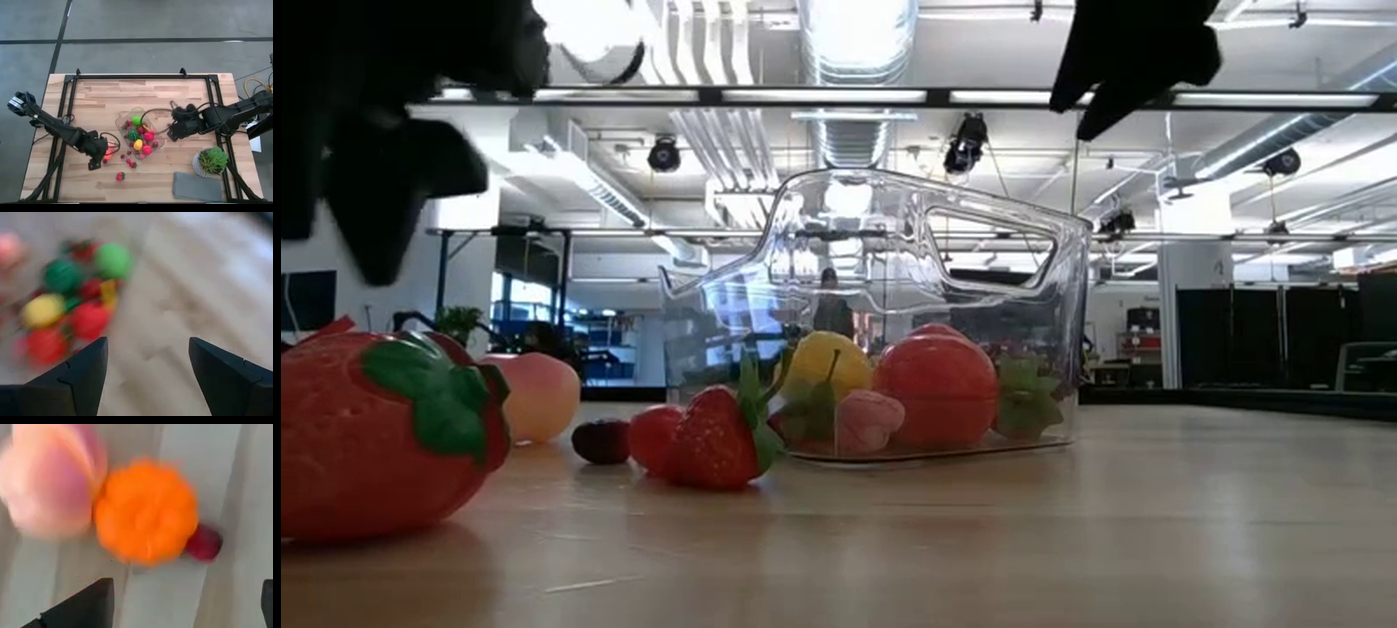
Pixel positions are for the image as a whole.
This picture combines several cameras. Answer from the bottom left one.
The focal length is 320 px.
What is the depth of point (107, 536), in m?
0.150
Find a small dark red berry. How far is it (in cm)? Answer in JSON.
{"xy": [204, 541], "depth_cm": 17.0}
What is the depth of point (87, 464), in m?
0.139
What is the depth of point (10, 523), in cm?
17.2
